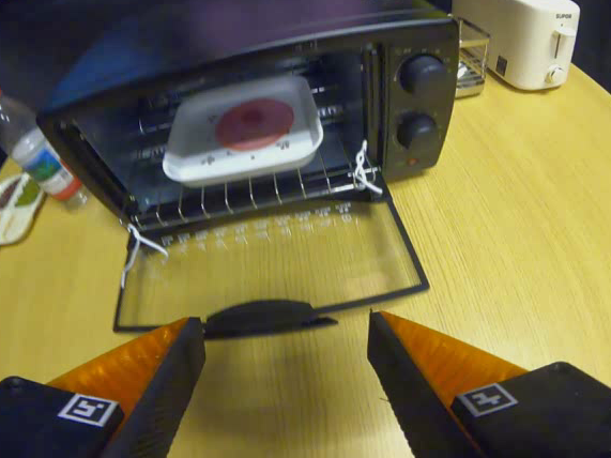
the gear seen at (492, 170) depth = not visible
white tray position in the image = (243, 143)
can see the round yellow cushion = no
